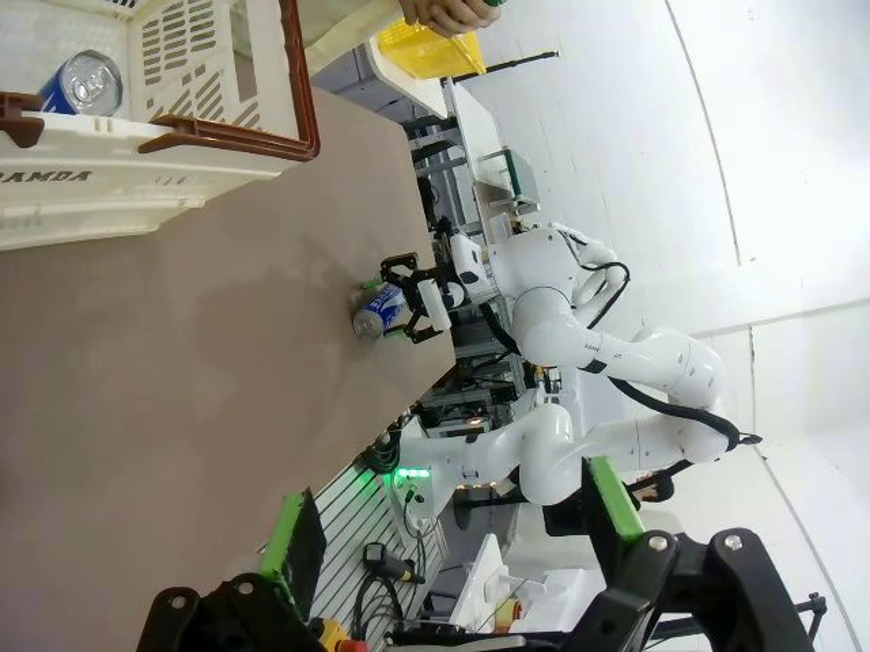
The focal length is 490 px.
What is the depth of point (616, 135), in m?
4.057
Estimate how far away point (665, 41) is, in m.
3.682
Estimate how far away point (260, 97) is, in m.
0.340
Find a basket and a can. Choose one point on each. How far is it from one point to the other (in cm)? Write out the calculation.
Basket: at (76, 186), depth ≈ 22.7 cm
Can: at (378, 315), depth ≈ 76.5 cm
Gap across the image ≈ 13.5 cm
Depth gap = 76.5 − 22.7 = 53.8 cm
Distance = √(gap across the image² + depth gap²) = √(13.5² + 53.8²) = 55.5 cm
